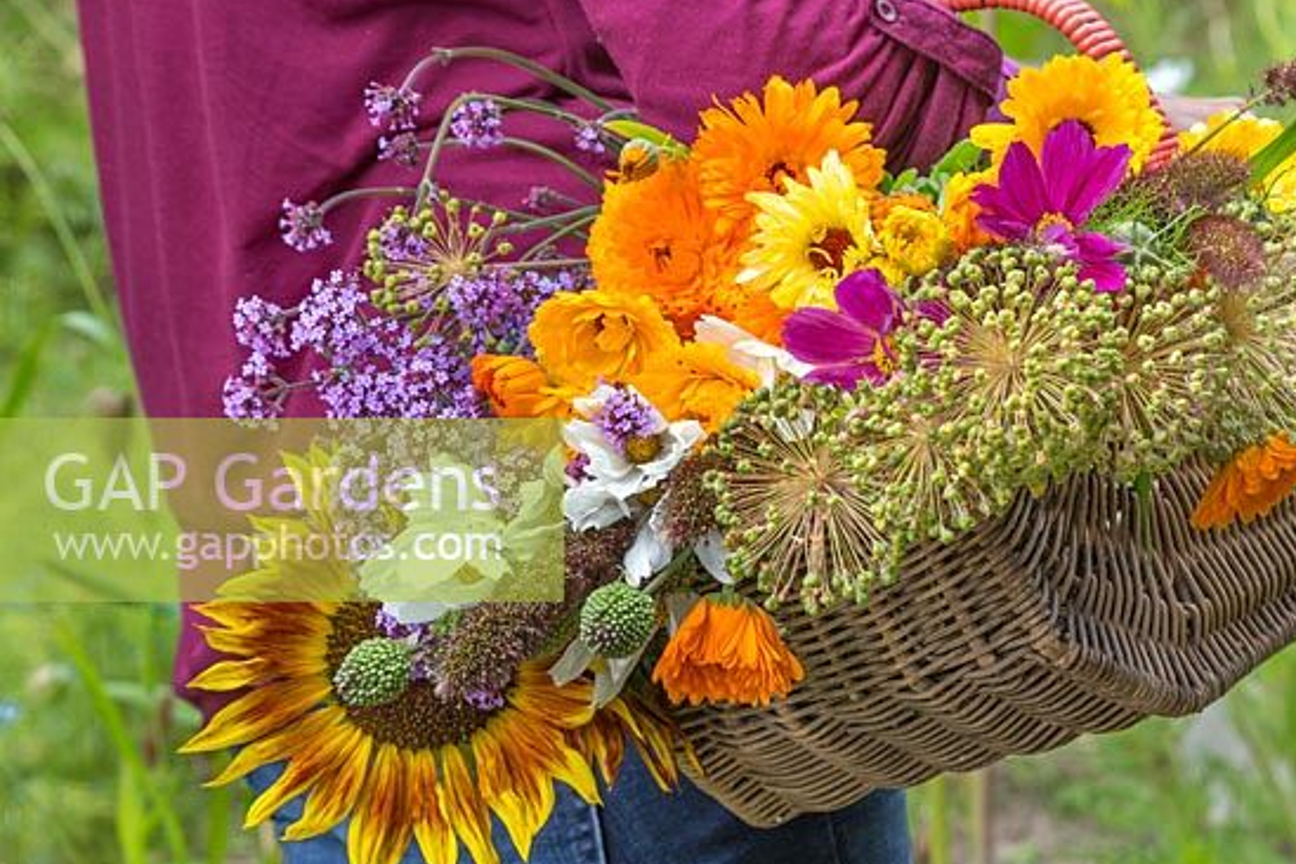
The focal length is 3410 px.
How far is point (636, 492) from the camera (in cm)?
133.4
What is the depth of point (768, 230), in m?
1.336
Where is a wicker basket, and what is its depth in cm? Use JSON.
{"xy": [1084, 581], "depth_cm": 134.9}
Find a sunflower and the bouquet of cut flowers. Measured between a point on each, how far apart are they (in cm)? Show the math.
Sunflower: at (404, 742), depth: about 135.9 cm
Bouquet of cut flowers: at (754, 400), depth: about 132.1 cm
Gap in the image plane: about 19.6 cm
Depth gap = 135.9 - 132.1 = 3.8 cm
Straight-line distance = sqrt(gap in the image plane^2 + depth gap^2) = sqrt(19.6^2 + 3.8^2) = 20.0 cm
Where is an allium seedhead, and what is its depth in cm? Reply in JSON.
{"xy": [1164, 374], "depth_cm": 129.0}
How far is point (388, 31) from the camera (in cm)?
146.6
